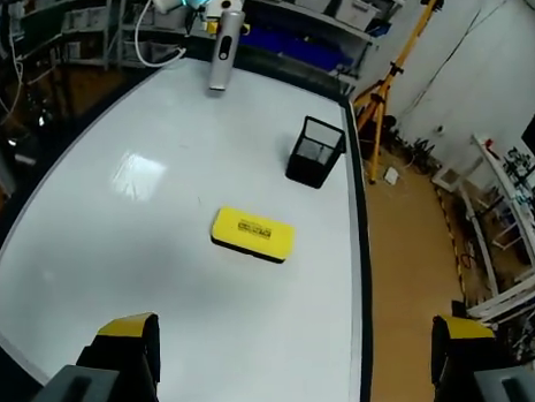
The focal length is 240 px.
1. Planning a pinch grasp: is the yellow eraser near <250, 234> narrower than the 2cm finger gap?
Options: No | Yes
No
